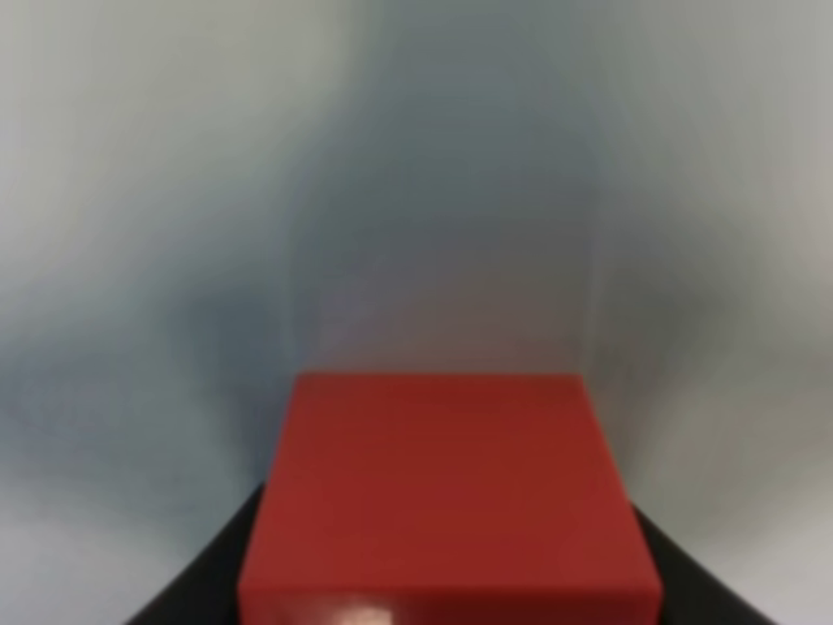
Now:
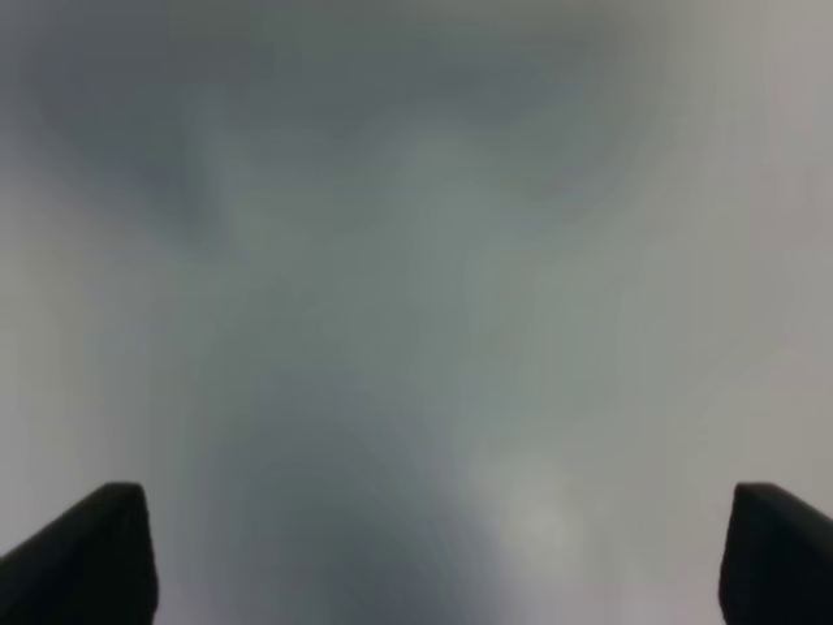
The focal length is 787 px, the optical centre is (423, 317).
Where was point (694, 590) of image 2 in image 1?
out of view
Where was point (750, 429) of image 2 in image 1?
out of view
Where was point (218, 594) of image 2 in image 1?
out of view
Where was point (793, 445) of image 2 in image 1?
out of view
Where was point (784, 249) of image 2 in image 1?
out of view
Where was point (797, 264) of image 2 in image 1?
out of view
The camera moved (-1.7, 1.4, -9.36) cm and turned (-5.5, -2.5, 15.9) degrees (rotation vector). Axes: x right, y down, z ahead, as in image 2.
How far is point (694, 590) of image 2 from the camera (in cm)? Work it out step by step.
Match in image 1: out of view, so can't triangulate
Depth ≈ 22.3 cm
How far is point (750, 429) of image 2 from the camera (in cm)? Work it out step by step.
Match in image 1: out of view, so can't triangulate
Depth ≈ 20.0 cm
